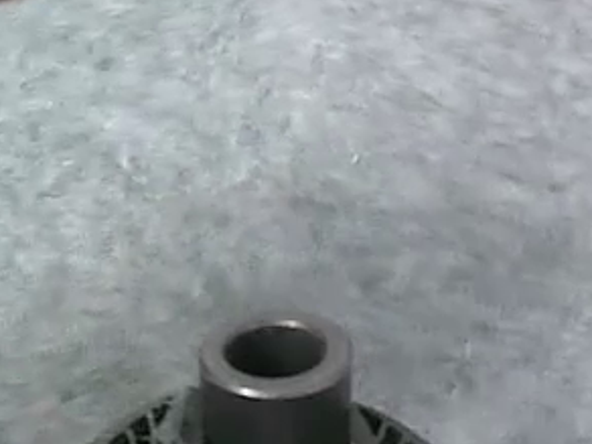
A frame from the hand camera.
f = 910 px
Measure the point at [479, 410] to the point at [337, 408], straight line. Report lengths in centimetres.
12.4 cm.
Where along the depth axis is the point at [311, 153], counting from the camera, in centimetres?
27.4 cm.
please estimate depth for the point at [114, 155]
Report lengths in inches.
10.8 in.
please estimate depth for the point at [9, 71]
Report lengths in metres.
0.293 m.
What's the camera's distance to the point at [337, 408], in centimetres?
11.9 cm.
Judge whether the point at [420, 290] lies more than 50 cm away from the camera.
No.
